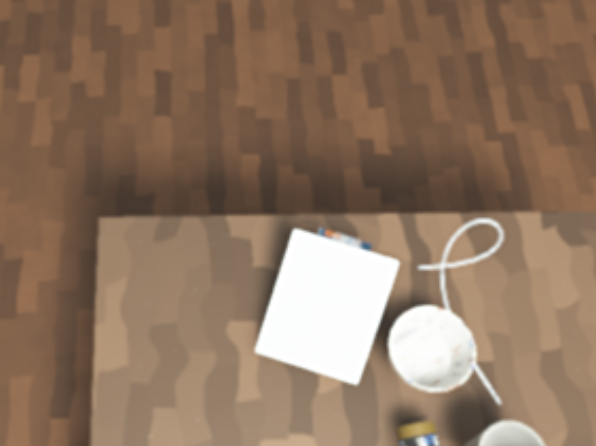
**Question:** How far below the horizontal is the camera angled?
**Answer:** 63°

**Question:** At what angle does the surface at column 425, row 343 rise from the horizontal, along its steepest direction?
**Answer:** 1°

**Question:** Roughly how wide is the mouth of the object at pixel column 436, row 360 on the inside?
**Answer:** 11.3 centimeters

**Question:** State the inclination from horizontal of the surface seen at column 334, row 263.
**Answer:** 28°

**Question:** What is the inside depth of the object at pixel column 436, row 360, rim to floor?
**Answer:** 5.0 centimeters

